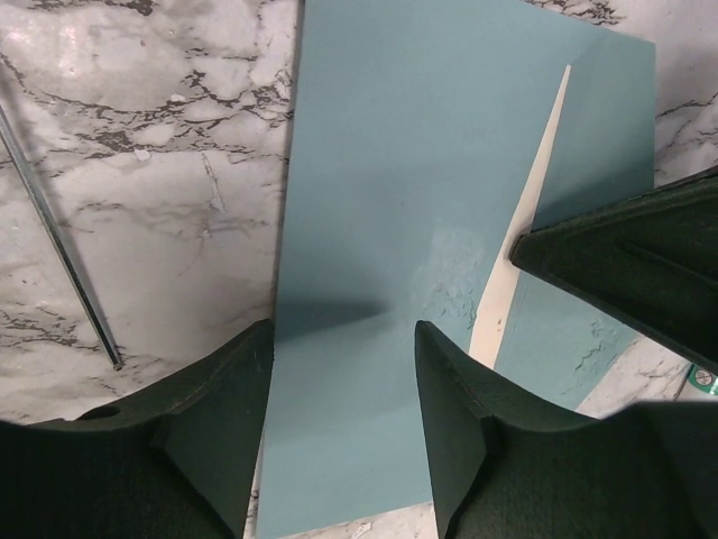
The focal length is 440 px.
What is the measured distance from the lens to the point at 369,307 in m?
0.163

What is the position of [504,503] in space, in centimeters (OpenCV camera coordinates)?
(1.9, 3.1, 6.0)

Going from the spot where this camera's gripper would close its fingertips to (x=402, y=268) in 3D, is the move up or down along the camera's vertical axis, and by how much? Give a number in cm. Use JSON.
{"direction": "up", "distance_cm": 2.1}

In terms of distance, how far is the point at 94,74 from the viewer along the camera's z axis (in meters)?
0.107

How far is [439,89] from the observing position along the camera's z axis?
14.1cm

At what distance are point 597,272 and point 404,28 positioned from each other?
0.102 meters

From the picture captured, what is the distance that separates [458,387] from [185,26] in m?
0.109

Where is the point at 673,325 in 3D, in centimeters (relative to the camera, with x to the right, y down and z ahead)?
(10.1, 1.6, 14.1)

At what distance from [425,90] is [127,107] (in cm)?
8.6

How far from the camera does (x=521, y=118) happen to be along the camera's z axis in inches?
6.16

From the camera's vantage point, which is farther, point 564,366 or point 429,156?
point 564,366

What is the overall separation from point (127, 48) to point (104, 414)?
0.088 m

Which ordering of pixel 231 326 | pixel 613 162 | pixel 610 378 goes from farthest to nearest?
pixel 610 378, pixel 613 162, pixel 231 326

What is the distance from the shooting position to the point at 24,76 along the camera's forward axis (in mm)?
102

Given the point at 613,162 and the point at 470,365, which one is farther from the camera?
the point at 613,162

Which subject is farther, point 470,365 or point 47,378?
point 47,378

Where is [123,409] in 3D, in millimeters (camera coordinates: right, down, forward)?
(-41, 23, 75)

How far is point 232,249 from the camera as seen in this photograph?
0.451 ft

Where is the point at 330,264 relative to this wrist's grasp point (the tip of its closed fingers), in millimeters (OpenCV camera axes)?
(-4, -22, 3)

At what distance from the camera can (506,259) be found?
0.585 ft

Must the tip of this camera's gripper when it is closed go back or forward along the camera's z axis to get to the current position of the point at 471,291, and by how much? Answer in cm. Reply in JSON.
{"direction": "forward", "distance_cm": 2.9}

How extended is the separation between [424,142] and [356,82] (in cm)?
3.1

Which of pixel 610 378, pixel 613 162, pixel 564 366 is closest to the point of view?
pixel 613 162

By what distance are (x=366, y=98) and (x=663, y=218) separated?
0.100 meters

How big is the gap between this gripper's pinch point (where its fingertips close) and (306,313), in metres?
0.015

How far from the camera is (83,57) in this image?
105 mm

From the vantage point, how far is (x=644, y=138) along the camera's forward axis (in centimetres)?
18.3
